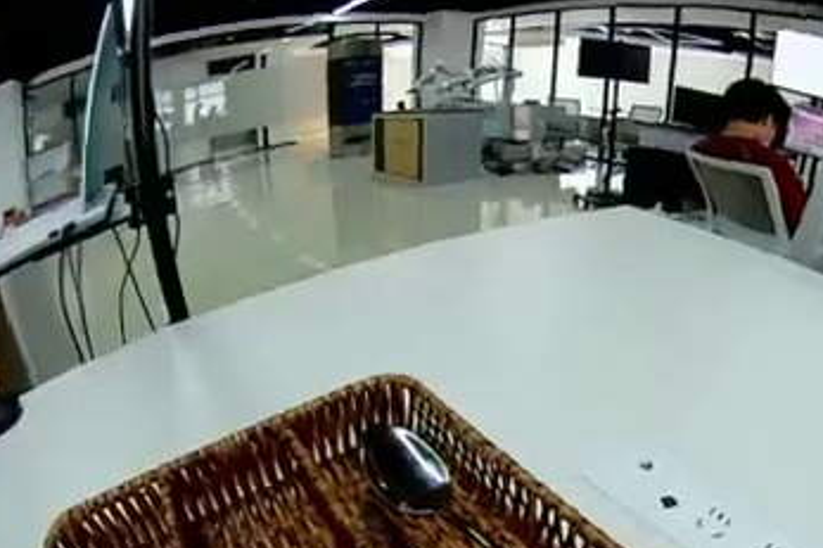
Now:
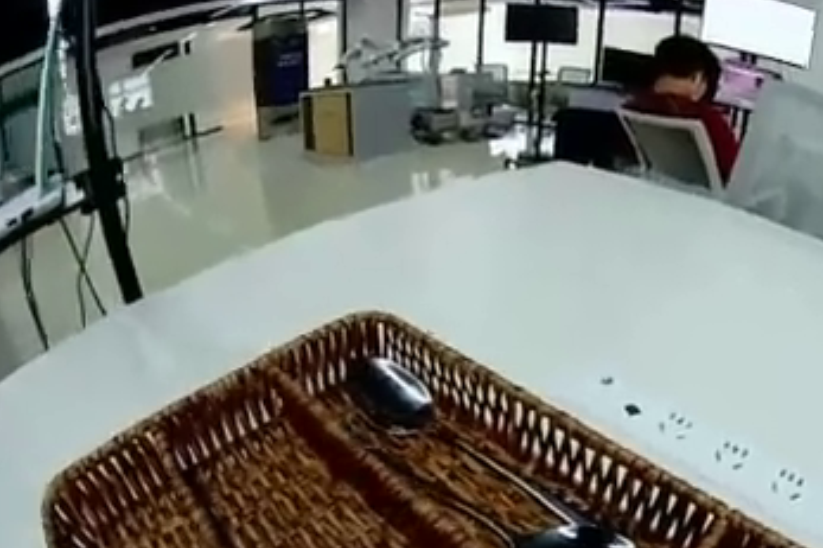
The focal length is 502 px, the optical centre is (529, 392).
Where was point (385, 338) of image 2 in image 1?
[411, 404]
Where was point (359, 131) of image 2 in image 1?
[429, 157]
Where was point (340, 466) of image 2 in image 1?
[346, 541]
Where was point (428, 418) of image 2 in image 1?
[444, 499]
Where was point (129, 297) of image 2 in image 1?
[174, 316]
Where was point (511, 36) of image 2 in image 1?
[584, 71]
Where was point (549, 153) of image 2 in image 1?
[618, 190]
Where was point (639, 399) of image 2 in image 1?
[677, 489]
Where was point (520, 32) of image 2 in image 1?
[593, 67]
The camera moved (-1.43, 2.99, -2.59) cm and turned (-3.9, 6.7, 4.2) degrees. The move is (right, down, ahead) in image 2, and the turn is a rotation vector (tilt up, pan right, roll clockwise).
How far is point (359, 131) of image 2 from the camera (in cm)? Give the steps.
Match in image 1: (429, 157)
Lens distortion: too large to triangulate
Depth ≈ 387.6 cm
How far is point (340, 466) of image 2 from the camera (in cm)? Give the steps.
Match in image 1: (346, 541)
Lens distortion: too large to triangulate
Depth ≈ 25.7 cm
